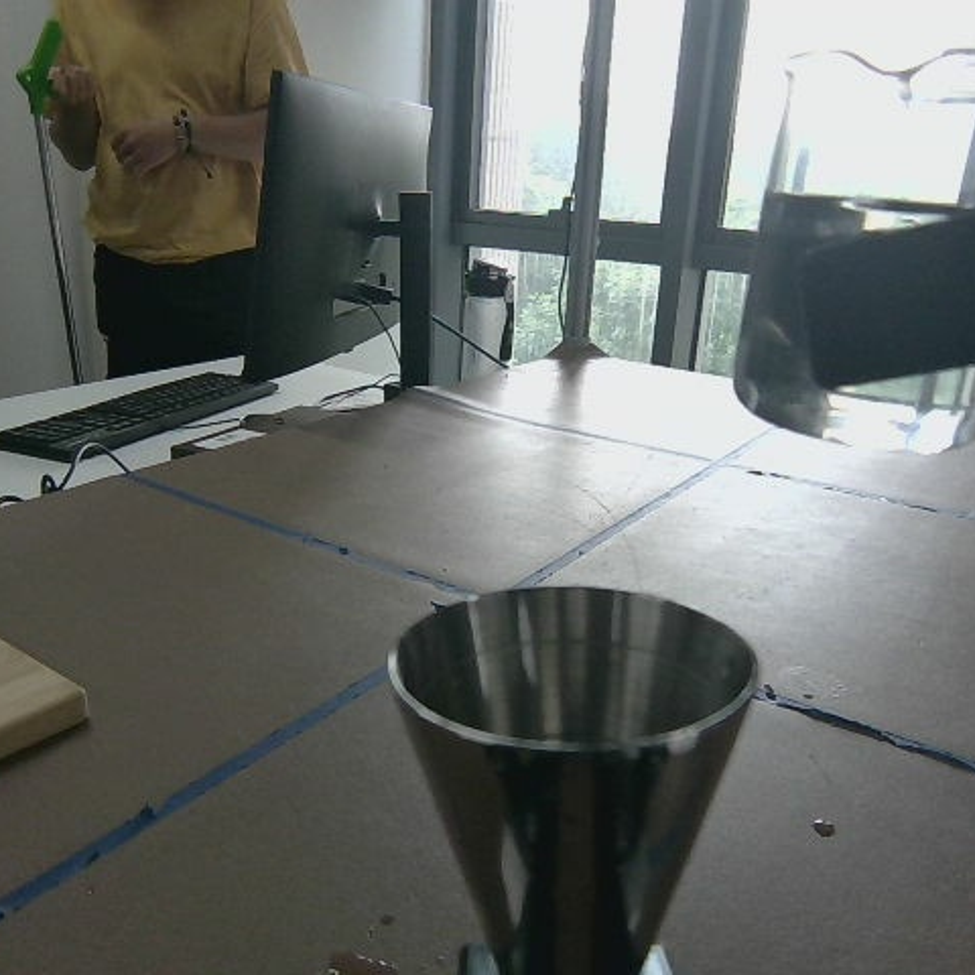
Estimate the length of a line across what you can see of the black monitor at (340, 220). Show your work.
Actual size ≈ 31.5 cm
Opposite edges: (336, 353), (346, 87)
Size in the image = sqrt((346 - 336)^2 + (353 - 87)^2) = 266 px
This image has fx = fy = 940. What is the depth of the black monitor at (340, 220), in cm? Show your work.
Depth = focal length * actual size / size in the image = 940 * 31.5 / 266 = 111.3 cm
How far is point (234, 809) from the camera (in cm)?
42.2
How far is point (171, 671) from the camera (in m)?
0.53
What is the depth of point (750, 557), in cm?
72.6
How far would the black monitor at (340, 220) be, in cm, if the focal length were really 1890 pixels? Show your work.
Depth = focal length * actual size / size in the image = 1890 * 31.5 / 266 = 223.8 cm
